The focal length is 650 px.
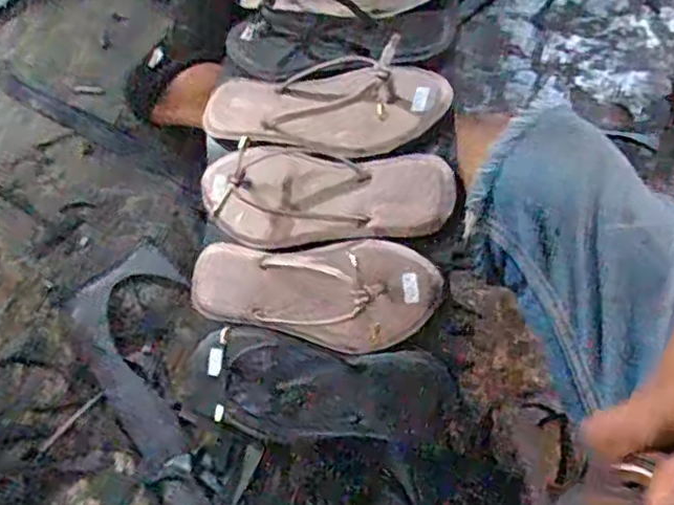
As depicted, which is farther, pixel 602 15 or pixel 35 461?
pixel 602 15

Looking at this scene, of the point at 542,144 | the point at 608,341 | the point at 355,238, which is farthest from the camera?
the point at 355,238

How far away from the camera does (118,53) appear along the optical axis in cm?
77.4

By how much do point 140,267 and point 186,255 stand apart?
0.156 feet

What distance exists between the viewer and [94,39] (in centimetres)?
79.2

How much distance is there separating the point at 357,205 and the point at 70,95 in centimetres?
41.1

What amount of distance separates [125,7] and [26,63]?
0.13 metres

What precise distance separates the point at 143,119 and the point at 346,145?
28.4 cm

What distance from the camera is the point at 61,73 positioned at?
0.77 meters

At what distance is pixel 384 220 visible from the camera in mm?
539

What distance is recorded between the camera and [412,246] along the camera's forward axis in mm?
534

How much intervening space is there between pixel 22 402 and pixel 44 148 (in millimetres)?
283

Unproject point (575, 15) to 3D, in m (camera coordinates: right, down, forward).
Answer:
(0.285, -0.283, 0.763)

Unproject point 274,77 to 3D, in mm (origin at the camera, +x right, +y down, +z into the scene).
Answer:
(-61, -171, 635)

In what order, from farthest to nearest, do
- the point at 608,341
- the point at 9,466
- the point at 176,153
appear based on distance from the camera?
the point at 176,153 → the point at 9,466 → the point at 608,341

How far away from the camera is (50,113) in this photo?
0.75 meters

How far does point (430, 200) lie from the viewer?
0.53 metres

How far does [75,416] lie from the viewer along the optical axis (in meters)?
0.63

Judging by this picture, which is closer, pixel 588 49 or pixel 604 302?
pixel 604 302

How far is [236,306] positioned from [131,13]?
43.1 cm

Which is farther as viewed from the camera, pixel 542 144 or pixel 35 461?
pixel 35 461

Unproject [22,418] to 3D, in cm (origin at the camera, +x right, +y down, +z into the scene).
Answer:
(-29.9, 15.8, 63.0)

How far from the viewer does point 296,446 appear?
1.908 ft
